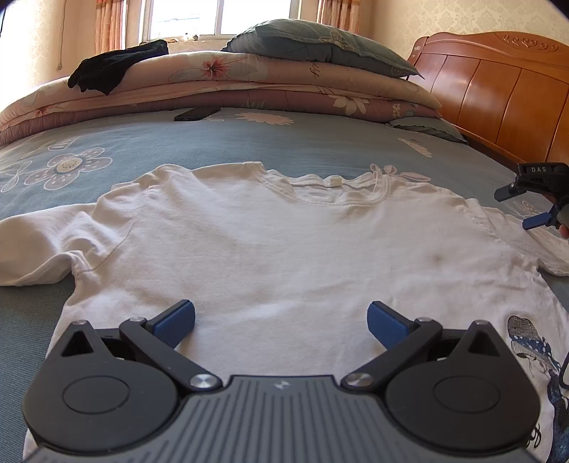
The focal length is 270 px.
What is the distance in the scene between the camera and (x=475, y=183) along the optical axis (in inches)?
17.79

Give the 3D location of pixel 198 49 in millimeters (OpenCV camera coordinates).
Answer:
(-726, -1653, 1786)

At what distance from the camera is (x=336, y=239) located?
0.230 m

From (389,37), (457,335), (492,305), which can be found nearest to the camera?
(457,335)

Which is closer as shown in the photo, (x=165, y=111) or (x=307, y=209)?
(x=307, y=209)

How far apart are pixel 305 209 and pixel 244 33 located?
79.3cm

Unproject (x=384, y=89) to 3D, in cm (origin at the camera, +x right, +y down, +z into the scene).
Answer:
(38.2, -56.1, 81.8)

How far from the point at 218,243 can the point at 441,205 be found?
0.980 feet

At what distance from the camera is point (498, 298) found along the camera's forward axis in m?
0.178

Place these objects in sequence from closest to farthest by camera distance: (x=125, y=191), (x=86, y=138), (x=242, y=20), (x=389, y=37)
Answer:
(x=125, y=191)
(x=86, y=138)
(x=389, y=37)
(x=242, y=20)

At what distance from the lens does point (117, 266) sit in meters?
0.162

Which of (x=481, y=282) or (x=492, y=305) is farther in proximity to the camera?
(x=481, y=282)

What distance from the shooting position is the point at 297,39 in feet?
2.090

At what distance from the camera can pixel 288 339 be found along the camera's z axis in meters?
0.143

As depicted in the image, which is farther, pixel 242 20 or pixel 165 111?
pixel 242 20

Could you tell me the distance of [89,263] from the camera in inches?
5.97

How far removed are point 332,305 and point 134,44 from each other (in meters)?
2.654

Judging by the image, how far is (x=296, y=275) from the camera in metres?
0.187

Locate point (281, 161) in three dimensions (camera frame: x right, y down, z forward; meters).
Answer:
(-0.001, -0.116, 0.380)

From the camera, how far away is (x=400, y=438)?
0.128ft

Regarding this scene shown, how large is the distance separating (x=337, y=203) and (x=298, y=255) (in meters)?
0.104

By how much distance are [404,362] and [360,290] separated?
0.116 metres

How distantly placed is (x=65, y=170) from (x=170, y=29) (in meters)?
2.346
